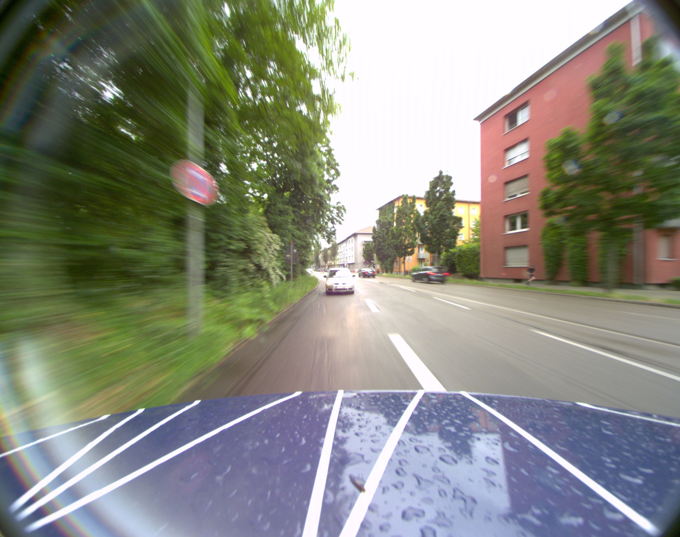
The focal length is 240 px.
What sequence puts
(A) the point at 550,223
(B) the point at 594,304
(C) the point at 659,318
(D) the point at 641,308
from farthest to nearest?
(A) the point at 550,223
(B) the point at 594,304
(D) the point at 641,308
(C) the point at 659,318

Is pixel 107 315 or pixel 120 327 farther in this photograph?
pixel 107 315

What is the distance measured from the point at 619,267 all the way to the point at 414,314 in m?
14.1

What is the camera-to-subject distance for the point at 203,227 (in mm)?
7279

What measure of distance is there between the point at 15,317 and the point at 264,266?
9.06 meters

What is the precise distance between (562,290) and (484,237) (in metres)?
8.88

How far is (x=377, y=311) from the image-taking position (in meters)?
8.58

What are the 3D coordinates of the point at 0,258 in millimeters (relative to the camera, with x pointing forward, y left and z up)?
(2377, 3391, 129)

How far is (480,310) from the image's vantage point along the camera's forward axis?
8493mm

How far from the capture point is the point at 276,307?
792 cm

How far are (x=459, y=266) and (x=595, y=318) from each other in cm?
1960

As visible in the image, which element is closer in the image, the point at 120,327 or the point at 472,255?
the point at 120,327

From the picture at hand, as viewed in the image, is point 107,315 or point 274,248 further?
point 274,248

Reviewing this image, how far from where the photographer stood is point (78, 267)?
10.6 ft

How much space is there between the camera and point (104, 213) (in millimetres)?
3779

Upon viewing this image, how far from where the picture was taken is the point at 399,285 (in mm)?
19860

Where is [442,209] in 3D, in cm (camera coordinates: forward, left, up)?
(2360, -999, 611)

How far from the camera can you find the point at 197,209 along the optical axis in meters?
3.90

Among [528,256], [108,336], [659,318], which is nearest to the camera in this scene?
[108,336]

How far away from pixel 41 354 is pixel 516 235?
24.0 m

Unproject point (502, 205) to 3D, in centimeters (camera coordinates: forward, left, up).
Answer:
(2006, -1353, 553)

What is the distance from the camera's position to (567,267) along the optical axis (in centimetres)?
1574

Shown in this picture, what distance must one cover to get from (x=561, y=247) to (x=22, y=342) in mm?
22608
